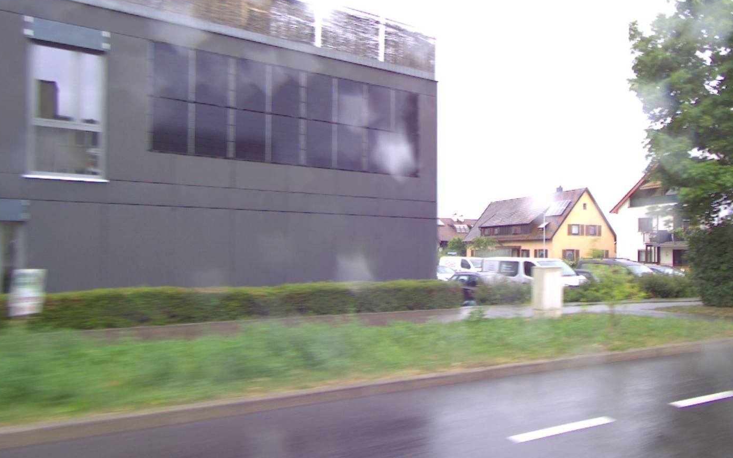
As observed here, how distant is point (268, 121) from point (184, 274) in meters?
3.99

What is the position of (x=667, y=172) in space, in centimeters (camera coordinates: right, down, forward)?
(795, -143, 1298)

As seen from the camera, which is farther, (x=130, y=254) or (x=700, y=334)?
(x=130, y=254)

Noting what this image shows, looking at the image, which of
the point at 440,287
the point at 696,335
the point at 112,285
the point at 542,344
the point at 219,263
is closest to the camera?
the point at 542,344

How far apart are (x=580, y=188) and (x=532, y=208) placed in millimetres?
5949

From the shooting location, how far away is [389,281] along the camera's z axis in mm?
12952

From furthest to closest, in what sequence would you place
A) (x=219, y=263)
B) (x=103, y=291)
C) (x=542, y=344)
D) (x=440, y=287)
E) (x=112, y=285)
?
(x=440, y=287) > (x=219, y=263) > (x=112, y=285) > (x=103, y=291) > (x=542, y=344)

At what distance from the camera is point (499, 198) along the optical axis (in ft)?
222

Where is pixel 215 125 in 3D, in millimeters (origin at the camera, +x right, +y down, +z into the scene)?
(-3432, -2285, 12357)

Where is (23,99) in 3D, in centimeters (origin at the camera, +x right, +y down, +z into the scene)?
(-668, -243, 1090)

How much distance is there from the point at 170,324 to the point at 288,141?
5138 millimetres

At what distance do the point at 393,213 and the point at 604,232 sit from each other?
47565 millimetres

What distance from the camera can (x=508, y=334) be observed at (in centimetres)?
745

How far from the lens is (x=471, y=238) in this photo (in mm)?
58025

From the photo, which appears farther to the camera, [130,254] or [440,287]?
[440,287]

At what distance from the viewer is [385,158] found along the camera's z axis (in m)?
14.3

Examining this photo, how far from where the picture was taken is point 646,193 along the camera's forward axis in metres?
44.1

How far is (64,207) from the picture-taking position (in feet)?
36.0

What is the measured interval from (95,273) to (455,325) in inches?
295

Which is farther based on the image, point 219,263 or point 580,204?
point 580,204

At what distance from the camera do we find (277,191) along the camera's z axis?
13.0 m

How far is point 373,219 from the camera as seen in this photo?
14.2 meters

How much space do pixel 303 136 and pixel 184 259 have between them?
4042 millimetres
